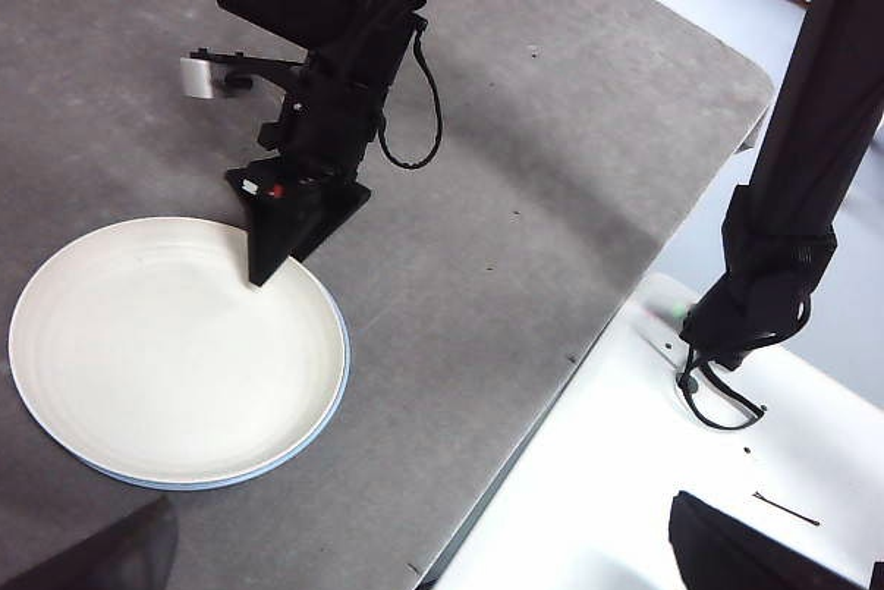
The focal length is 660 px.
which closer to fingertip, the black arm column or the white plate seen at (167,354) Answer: the white plate
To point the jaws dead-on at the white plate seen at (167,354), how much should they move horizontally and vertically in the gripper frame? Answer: 7.0 inches left, 3.5 inches down
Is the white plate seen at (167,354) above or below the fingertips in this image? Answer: above
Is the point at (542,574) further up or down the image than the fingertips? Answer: down
